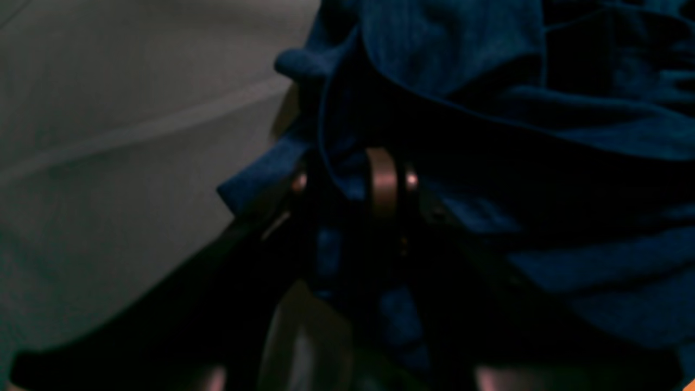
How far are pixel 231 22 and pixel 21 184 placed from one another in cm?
14.5

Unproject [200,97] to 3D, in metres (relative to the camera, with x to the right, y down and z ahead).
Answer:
(-0.079, -0.052, 0.152)

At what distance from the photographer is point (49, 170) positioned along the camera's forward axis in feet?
0.51

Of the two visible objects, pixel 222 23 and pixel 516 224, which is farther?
pixel 222 23

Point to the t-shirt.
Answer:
(488, 64)

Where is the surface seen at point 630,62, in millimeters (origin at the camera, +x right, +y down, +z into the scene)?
(111, -54, 116)

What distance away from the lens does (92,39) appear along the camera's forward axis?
155mm

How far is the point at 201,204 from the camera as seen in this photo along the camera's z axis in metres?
0.15

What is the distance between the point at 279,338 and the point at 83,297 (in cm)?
10.9

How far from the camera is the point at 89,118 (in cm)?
15.5

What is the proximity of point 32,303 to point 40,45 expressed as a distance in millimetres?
141

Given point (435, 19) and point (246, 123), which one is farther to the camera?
point (246, 123)

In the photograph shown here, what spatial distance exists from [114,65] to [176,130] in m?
0.05

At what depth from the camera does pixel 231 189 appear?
0.370 feet

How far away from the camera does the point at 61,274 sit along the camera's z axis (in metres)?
0.16

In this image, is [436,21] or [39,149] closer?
[436,21]

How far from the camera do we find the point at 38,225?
157mm

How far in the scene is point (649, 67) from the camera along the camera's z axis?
0.373 ft
